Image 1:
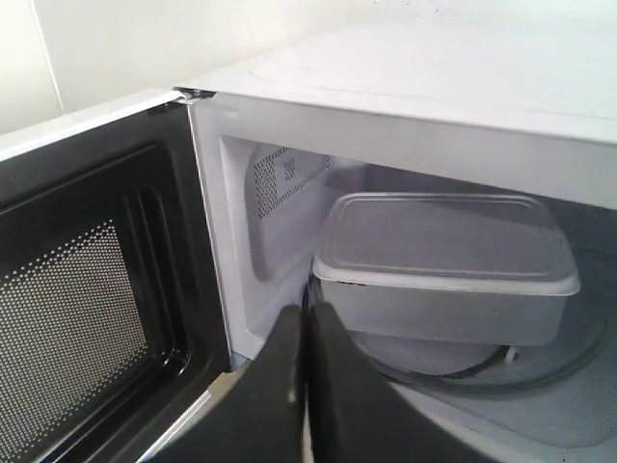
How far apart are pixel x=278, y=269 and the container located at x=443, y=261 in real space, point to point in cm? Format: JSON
{"result_cm": 15.0}
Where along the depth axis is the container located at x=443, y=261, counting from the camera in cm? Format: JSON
{"result_cm": 35.6}
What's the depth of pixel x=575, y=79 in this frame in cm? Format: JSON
{"result_cm": 28.1}
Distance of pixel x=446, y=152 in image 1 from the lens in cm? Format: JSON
{"result_cm": 22.9}
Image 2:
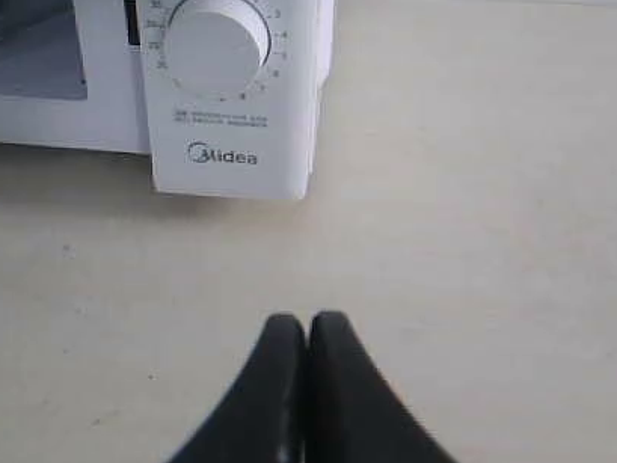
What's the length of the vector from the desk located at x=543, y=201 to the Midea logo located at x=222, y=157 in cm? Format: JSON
{"result_cm": 18.2}
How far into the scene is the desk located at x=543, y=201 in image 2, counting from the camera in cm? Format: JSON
{"result_cm": 41.5}
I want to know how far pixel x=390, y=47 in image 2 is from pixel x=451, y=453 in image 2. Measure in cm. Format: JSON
{"result_cm": 34.6}
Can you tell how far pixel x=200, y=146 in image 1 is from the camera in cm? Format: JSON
{"result_cm": 31.9}
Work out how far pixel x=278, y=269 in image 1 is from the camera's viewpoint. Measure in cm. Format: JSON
{"result_cm": 43.2}
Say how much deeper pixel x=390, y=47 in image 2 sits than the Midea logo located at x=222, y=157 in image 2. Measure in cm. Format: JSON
{"result_cm": 18.8}
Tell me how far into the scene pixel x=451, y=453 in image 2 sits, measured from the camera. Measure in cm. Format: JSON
{"result_cm": 29.2}
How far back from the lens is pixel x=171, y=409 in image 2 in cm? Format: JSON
{"result_cm": 30.3}
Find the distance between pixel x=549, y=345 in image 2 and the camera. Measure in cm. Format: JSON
{"result_cm": 33.5}
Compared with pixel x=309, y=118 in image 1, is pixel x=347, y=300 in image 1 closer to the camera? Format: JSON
{"result": false}
